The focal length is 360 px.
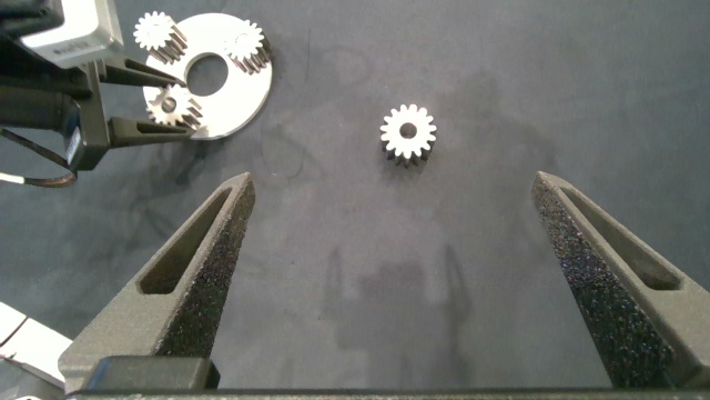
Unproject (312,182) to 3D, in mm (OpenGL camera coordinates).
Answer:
(-46, 17, -352)

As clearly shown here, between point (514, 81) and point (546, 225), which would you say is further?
point (514, 81)

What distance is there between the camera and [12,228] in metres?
0.377

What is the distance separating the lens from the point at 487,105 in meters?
0.349

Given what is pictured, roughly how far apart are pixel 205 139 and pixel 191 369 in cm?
34.1

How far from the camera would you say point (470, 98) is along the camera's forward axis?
35.1cm

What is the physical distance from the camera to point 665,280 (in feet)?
0.265

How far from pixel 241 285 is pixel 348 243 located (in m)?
0.110

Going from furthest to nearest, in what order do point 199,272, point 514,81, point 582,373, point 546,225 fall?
1. point 514,81
2. point 582,373
3. point 546,225
4. point 199,272

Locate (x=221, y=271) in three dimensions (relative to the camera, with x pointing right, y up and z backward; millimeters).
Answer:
(-37, -19, -97)

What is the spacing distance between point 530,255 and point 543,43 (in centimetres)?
20.8

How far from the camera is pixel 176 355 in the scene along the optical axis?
72mm

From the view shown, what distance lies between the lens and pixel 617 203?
32.2cm

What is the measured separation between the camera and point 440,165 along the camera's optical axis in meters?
0.343

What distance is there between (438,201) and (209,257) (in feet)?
0.898

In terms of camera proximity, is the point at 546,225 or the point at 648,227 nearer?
the point at 546,225

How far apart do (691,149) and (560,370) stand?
232 millimetres

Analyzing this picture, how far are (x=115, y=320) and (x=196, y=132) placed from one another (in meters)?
0.327

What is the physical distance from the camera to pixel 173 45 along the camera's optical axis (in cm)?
36.1

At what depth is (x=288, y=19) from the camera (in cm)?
38.5

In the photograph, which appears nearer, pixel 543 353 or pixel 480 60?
pixel 543 353

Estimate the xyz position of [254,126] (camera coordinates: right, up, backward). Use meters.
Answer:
(-0.108, 0.076, -0.367)

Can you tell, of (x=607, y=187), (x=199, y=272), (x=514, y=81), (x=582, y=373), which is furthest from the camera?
(x=514, y=81)
